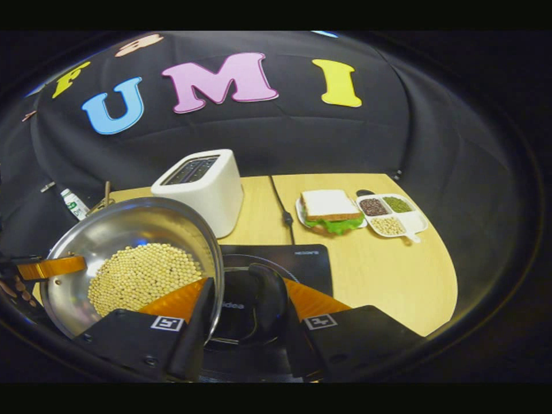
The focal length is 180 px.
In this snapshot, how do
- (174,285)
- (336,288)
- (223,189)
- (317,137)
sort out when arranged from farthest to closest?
(317,137) → (223,189) → (336,288) → (174,285)

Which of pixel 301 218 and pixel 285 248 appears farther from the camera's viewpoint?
pixel 301 218

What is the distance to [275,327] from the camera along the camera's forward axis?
8.2 centimetres

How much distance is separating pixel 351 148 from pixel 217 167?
541 millimetres

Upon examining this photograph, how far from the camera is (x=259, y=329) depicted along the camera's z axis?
8.3 centimetres

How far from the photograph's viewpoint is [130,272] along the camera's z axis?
147mm

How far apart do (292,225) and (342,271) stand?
0.483 feet

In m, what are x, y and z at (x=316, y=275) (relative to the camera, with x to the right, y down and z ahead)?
(0.060, 0.103, 0.216)

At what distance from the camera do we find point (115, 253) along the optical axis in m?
0.164

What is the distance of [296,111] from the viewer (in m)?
0.497

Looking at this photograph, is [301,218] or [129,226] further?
[301,218]

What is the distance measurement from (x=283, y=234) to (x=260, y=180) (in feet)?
0.820

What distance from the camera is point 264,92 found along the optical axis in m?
0.442

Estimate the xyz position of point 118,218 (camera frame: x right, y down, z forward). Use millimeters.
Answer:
(-224, 14, 172)

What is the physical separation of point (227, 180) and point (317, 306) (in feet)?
0.943

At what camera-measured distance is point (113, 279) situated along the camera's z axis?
130 mm

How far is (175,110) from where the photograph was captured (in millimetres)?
440

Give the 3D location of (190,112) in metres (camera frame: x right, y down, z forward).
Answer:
(-0.271, -0.392, 0.464)

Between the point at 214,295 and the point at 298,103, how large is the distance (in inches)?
24.10

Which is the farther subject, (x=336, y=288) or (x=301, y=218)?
(x=301, y=218)

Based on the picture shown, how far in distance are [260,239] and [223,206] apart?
9.6cm

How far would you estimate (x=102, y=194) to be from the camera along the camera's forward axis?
57.5 cm

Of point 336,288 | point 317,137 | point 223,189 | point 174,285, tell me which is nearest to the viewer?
point 174,285
